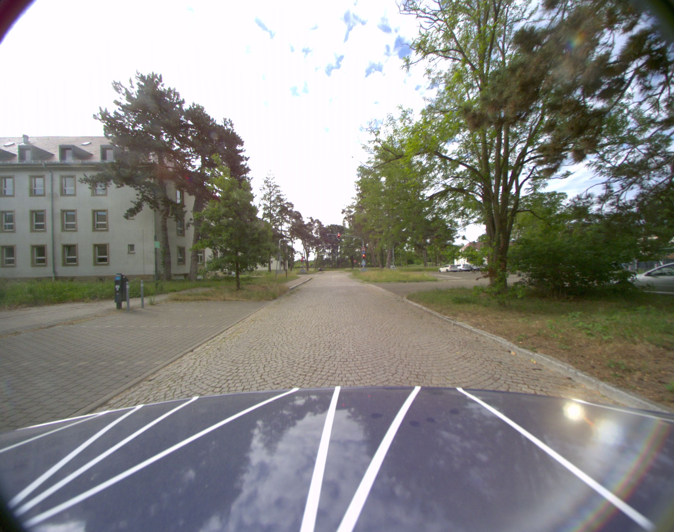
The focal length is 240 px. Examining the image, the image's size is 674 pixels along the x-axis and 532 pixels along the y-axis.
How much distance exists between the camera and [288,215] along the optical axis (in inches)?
2188

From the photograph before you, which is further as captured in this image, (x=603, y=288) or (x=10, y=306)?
(x=10, y=306)

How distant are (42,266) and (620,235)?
4141 cm

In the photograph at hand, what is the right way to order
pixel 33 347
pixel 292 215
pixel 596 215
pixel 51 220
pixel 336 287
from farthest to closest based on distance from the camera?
pixel 292 215 > pixel 51 220 > pixel 336 287 > pixel 596 215 > pixel 33 347

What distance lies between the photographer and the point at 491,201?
8509mm

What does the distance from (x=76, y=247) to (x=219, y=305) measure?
26.8m

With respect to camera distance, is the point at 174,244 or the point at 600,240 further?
the point at 174,244

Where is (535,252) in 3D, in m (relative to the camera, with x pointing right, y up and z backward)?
(6.88, 0.55, -8.27)

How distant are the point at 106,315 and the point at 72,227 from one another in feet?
85.1

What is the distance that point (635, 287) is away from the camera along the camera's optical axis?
29.6 feet

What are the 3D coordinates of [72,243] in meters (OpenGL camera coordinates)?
(-26.53, 2.53, -23.61)

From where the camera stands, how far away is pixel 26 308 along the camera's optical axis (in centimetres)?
950

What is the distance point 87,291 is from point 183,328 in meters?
8.32

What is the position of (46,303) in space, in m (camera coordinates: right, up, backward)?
(-12.37, -1.46, -10.02)

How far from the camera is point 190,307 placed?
10409 millimetres

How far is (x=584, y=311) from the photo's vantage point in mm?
7125

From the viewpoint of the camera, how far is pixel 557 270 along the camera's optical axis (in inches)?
334

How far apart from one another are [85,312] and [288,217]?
188ft

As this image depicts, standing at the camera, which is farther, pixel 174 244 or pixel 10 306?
pixel 174 244

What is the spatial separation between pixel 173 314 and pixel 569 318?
12.9m

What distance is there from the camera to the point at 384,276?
25028 millimetres

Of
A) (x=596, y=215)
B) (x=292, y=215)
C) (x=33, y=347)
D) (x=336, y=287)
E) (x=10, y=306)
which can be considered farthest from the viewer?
(x=292, y=215)

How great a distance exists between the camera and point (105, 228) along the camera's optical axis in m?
24.9
